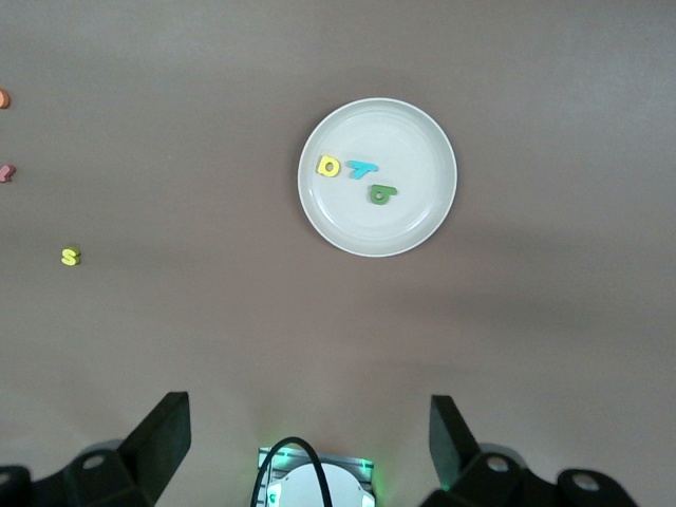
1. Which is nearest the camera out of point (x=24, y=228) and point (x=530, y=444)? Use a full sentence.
For point (x=24, y=228) versus point (x=530, y=444), closer to the camera is point (x=24, y=228).
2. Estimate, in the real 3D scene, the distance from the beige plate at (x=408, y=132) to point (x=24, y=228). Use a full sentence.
The vector from the beige plate at (x=408, y=132) to point (x=24, y=228) has a length of 55.1 cm.
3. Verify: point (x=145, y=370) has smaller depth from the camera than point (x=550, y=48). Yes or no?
no
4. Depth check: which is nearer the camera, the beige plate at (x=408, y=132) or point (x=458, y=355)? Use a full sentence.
Of the beige plate at (x=408, y=132) and point (x=458, y=355), the lower depth value goes to the beige plate at (x=408, y=132).
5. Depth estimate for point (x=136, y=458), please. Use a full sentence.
Relative to the camera, point (x=136, y=458) sits at a depth of 11.3 cm.
